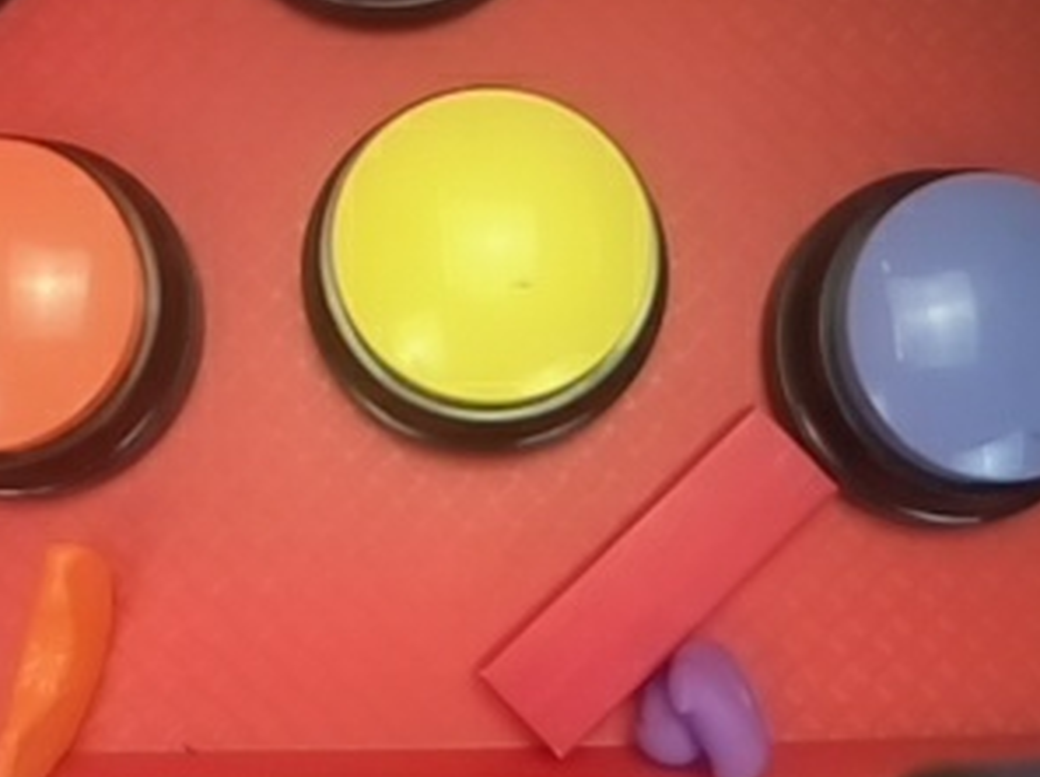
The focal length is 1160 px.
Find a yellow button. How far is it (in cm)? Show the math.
Location: (495, 260)
Edge pixels: (484, 89), (484, 449)
Apparent span = 449 - 89 = 360 px
True span: about 8.1 cm
Distance from the camera = focal length * true span / apparent span = 1160 * 8.1 / 360 = 26.1 cm
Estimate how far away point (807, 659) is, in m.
0.285
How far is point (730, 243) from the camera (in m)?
0.290
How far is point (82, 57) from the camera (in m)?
0.290
